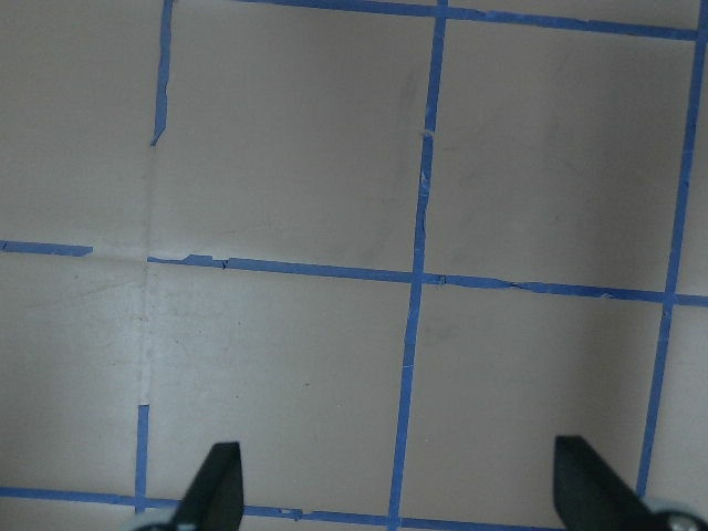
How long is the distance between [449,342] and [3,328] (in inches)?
16.52

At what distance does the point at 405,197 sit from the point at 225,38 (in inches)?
8.48

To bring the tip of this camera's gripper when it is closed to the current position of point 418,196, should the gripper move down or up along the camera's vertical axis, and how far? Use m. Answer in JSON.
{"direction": "up", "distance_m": 0.121}

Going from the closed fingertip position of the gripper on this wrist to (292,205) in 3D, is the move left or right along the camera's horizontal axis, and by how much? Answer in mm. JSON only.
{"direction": "left", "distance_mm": 70}

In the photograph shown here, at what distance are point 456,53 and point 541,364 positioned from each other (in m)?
0.30

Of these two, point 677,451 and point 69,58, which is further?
point 677,451

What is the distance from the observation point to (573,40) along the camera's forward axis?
0.46m

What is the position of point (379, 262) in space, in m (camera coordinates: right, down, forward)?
(0.022, -0.003, 0.478)

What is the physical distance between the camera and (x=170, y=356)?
1.590ft

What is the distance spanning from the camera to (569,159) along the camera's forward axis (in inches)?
18.53

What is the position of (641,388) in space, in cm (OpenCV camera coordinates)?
(27.1, 11.7, 48.9)

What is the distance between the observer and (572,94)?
1.527ft

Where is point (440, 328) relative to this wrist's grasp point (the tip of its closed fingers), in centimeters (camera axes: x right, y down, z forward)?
(6.8, 0.1, 32.3)

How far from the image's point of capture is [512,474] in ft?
1.63

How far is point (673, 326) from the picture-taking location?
1.588 feet

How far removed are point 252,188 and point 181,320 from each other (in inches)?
5.51

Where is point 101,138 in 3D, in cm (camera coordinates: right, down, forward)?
(-23.2, -11.5, 46.7)

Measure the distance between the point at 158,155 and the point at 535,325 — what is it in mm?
383

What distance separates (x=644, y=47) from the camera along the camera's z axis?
46.2cm

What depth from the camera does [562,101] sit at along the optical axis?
466mm

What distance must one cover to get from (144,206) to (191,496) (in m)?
0.40

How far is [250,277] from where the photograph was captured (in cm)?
47.9

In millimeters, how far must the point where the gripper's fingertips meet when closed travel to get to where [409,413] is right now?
343

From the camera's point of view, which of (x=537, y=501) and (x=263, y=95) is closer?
(x=263, y=95)
